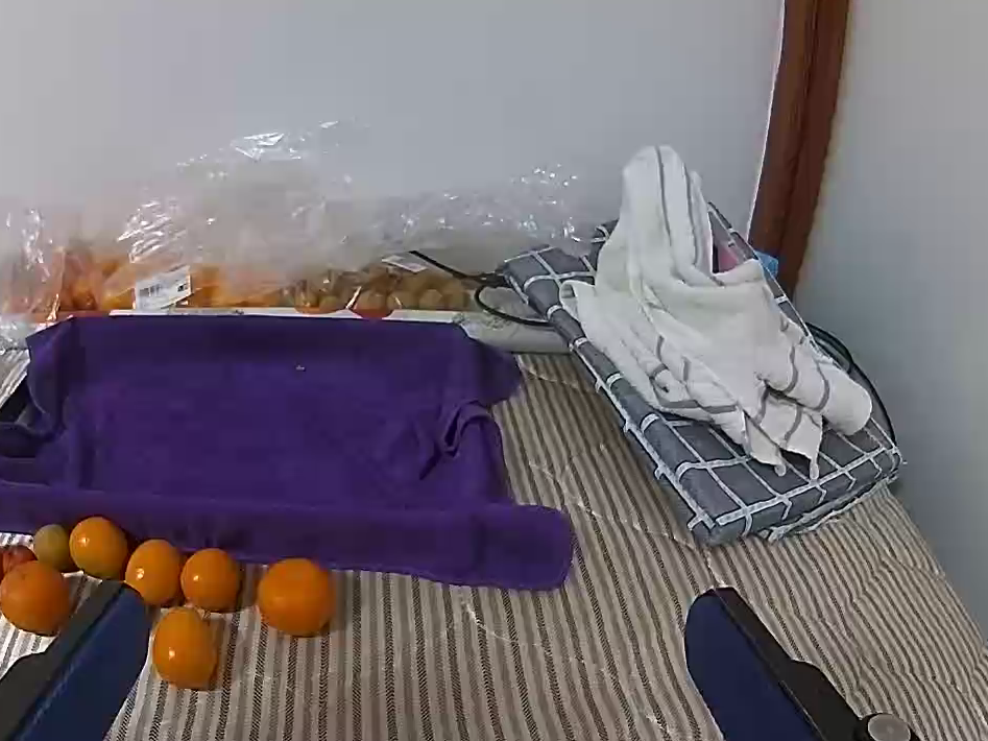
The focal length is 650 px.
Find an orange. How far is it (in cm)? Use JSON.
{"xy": [295, 592], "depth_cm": 29.9}
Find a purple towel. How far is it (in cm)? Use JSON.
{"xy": [255, 436], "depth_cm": 42.5}
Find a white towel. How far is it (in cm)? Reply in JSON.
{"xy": [706, 342], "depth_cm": 40.3}
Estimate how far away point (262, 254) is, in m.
0.554
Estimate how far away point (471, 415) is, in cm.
39.2
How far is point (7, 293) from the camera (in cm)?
50.4
